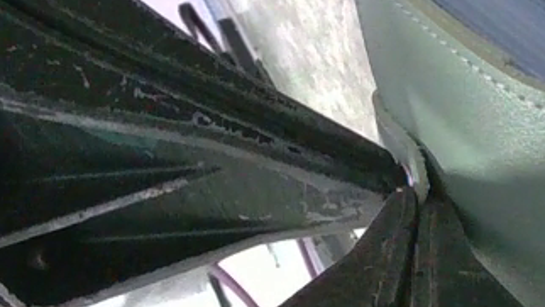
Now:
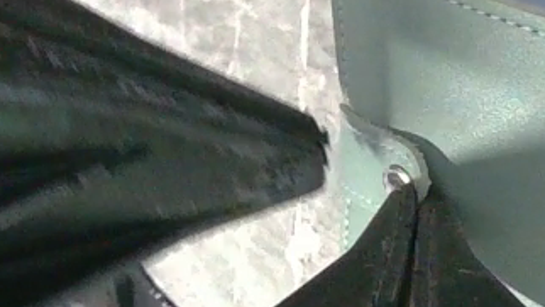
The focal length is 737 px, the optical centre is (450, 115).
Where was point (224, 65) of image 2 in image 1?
[338, 4]
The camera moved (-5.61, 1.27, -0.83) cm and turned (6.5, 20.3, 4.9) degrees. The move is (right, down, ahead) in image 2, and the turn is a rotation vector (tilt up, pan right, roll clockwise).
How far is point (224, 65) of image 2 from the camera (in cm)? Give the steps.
Same point in image 1: (338, 4)
Lens distortion: small
Without the rotation = (338, 4) rotated by (-6.5, -20.3, -4.9) degrees = (38, 104)
Parallax in x = 38 - 224 = -186 px
Pixels from centre = 38 - 450 = -412 px
Depth = (focal length * move right - pixels from centre * move ahead) / parallax = (737 * (-5.61) - (-412) * (-0.83)) / (-186) = (-4134.57 - 341.96) / (-186) = -4476.53 / (-186) = 24.1 cm
